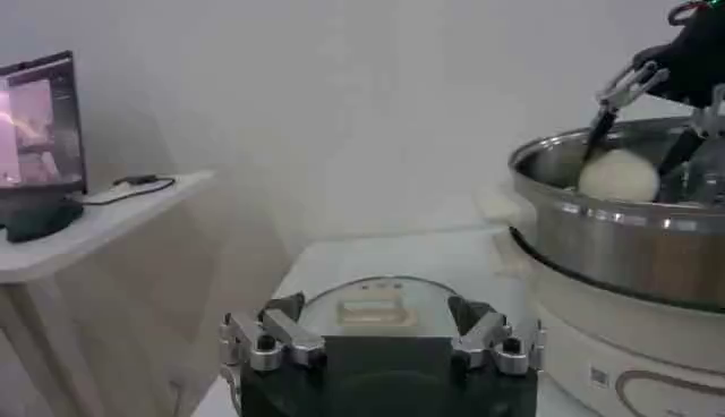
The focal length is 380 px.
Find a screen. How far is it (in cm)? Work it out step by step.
Pixel: (40, 125)
Edge pixels: (41, 58), (43, 191)
Apparent size = √((43 − 41)² + (191 − 58)²) = 133 px
Physical size ≈ 25.9 cm
Depth = focal length × physical size / apparent size = 380 × 25.9 / 133 = 74.0 cm
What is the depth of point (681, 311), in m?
0.250
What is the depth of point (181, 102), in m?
0.804
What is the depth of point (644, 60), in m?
0.357
